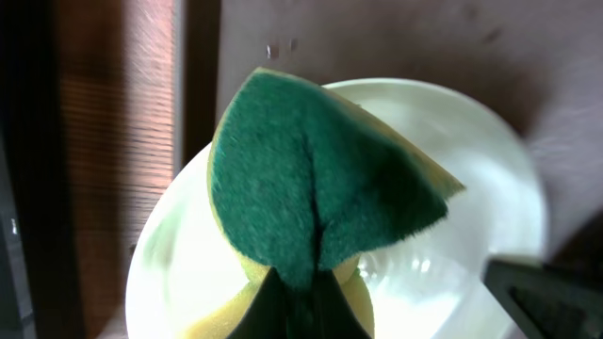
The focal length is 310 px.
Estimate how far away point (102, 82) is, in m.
0.12
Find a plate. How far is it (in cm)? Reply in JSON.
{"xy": [434, 302], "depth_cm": 17.4}
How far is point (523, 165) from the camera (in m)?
0.15
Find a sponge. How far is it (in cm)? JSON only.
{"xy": [325, 188], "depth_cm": 8.5}
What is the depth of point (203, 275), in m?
0.15
